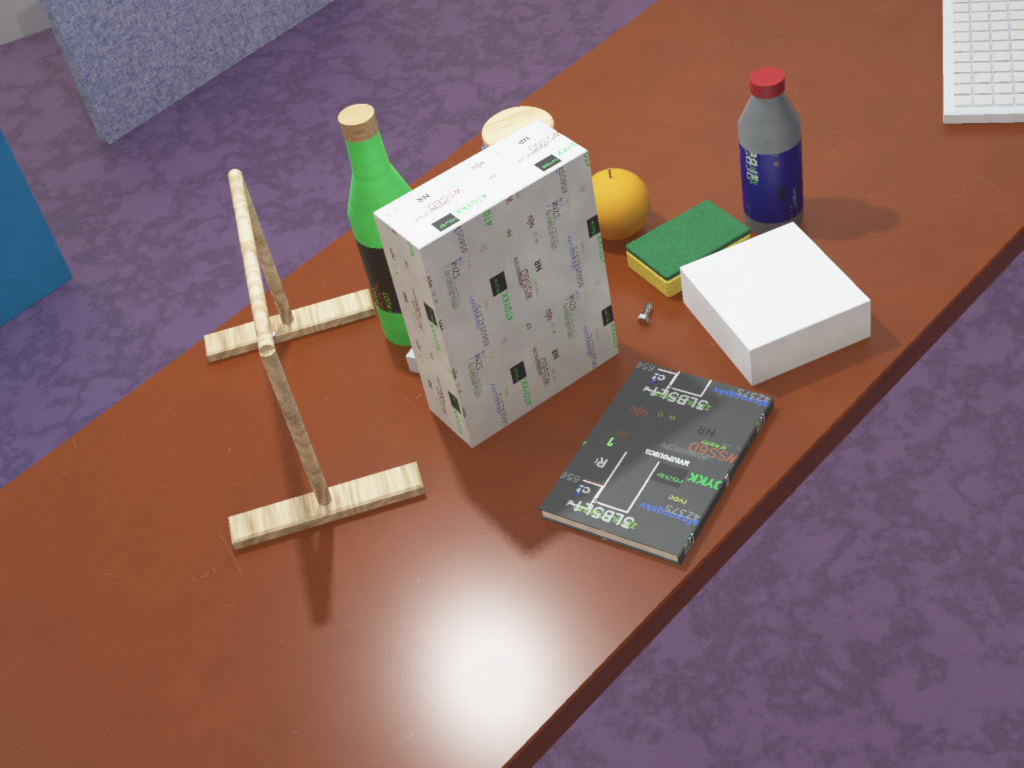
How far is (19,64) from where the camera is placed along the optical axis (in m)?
3.531

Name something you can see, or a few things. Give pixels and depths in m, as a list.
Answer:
- bottle (770, 155): 1.276 m
- box (502, 279): 1.127 m

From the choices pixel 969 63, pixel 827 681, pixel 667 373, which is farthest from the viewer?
pixel 827 681

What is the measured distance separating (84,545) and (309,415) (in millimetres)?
218

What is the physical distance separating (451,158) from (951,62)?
0.519 m

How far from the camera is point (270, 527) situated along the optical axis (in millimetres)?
1165

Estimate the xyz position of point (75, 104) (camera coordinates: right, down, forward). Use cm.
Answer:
(-101.1, -64.8, 334.9)

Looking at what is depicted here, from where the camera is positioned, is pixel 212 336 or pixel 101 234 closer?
pixel 212 336

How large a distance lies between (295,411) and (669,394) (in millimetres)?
312

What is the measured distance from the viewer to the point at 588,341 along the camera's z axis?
48.35 inches

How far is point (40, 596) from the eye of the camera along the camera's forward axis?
3.834 ft

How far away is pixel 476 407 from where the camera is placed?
1.185 meters

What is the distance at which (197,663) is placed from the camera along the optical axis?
109.4 cm

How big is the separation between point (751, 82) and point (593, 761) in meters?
1.008

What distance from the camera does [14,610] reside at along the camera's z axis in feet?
3.814

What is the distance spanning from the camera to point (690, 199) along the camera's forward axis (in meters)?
1.399

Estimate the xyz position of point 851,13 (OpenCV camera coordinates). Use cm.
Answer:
(37.3, -40.7, 158.6)

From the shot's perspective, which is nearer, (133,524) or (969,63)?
(133,524)
